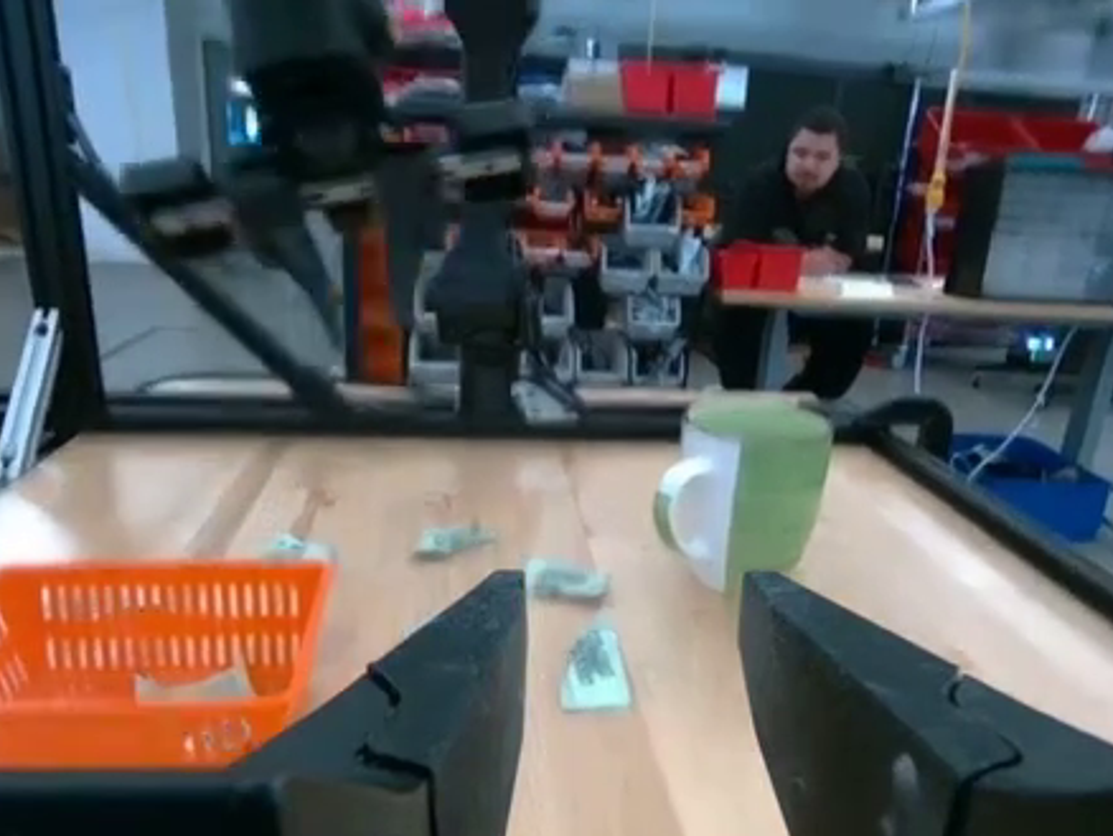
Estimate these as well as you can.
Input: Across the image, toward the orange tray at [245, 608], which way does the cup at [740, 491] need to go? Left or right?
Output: left
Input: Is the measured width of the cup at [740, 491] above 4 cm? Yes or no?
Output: Yes.
